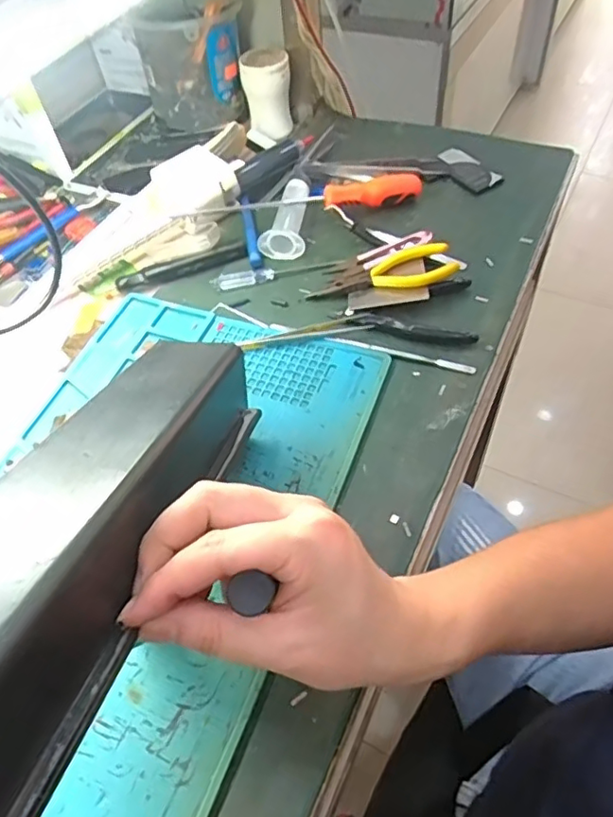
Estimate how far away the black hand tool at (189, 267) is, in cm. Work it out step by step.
Opposite edges: (116, 286), (246, 249)
True size parallel to the image plane ~ 12.8 cm
Apparent size = sqrt((246 - 116)**2 + (286 - 249)**2) = 135 px
Focal length ~ 580 px
Depth = focal length * true size / apparent size = 580 * 12.8 / 135 = 55.0 cm
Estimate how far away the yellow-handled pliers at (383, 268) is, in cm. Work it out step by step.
Opposite edges: (306, 298), (446, 250)
True size parallel to the image plane ~ 13.0 cm
Apparent size = sqrt((446 - 306)**2 + (298 - 250)**2) = 148 px
Depth = focal length * true size / apparent size = 580 * 13.0 / 148 = 50.9 cm
